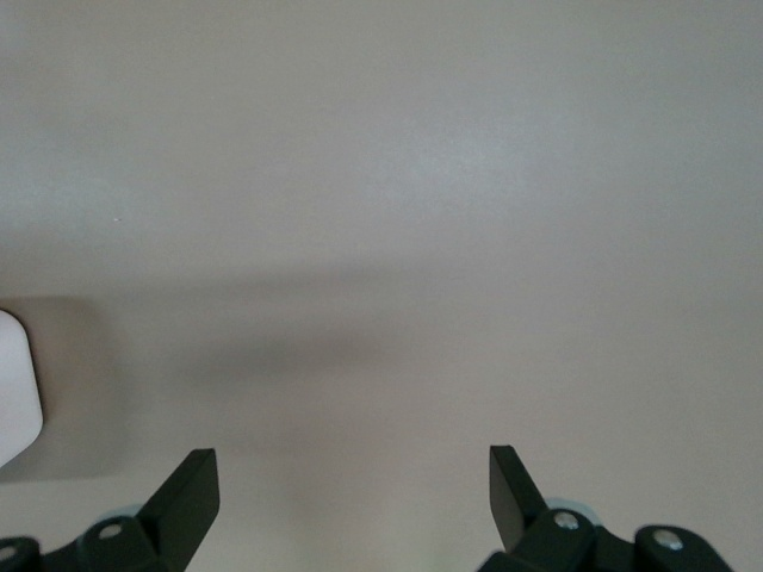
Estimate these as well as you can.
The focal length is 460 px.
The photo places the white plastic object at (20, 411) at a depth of 56.4 centimeters.
